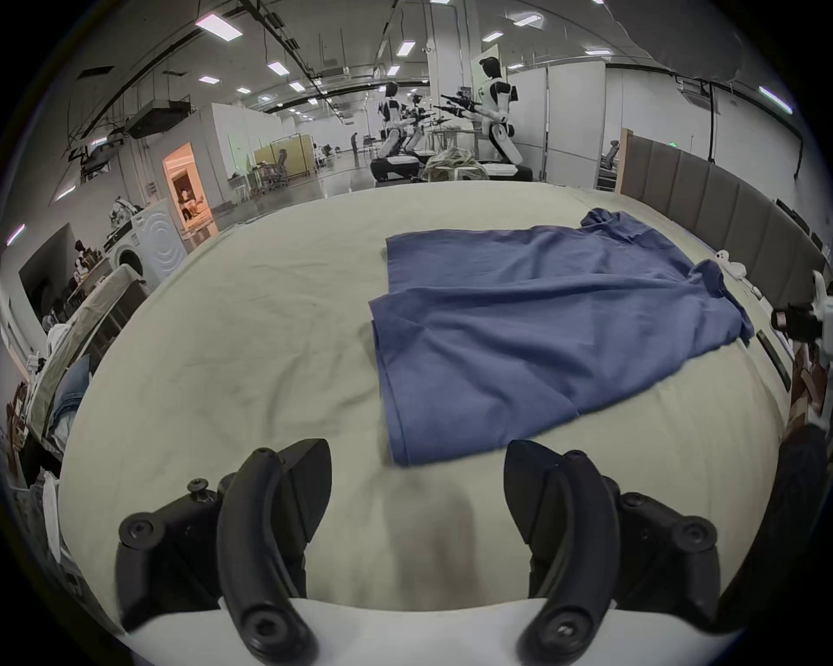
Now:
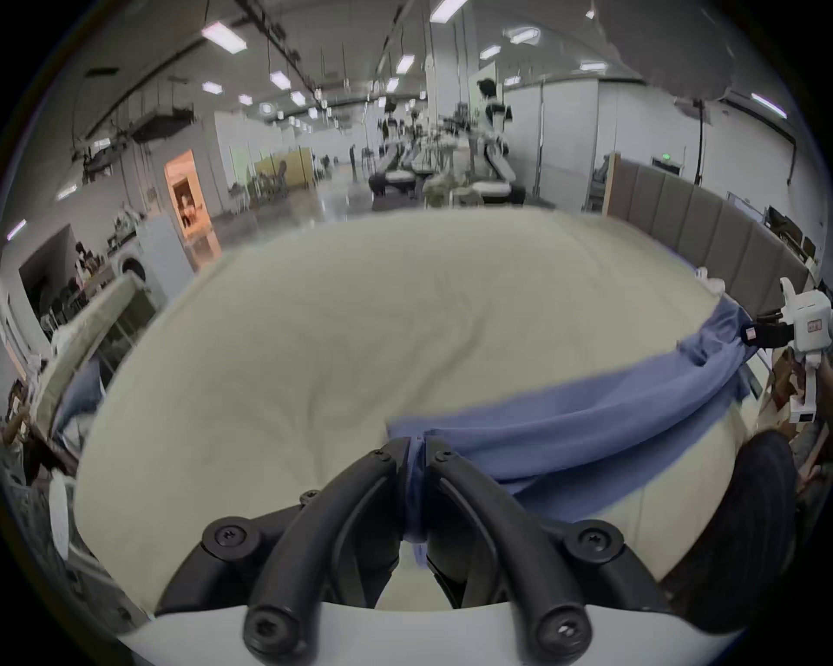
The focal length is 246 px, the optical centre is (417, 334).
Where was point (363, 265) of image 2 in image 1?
[360, 230]
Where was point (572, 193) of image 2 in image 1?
[581, 178]
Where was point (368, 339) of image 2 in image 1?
[361, 305]
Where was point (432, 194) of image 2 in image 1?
[436, 171]
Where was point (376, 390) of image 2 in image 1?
[368, 370]
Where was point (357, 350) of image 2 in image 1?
[346, 319]
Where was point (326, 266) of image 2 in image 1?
[317, 234]
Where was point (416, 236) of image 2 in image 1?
[421, 202]
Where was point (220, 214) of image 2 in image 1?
[221, 205]
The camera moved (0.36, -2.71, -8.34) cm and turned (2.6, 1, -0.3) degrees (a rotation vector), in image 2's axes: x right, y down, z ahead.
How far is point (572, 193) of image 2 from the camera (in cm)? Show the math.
Same point in image 1: (581, 178)
Lens distortion: too large to triangulate
Depth by eye: about 225.2 cm
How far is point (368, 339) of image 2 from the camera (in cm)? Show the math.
Same point in image 1: (361, 305)
Lens distortion: small
With the camera's turn undone = (361, 305) rotated by (-2.6, -1, 0.3) degrees = (357, 316)
Parallax in y = 316 - 339 = -23 px
Pixels from centre = 316 - 334 = -18 px
Depth = (focal length * move down - pixels from centre * move ahead) / parallax = (246 * (-2.71) - (-18) * (-8.34)) / (-23) = (-666.66 - 150.12) / (-23) = -816.78 / (-23) = 35.5 cm
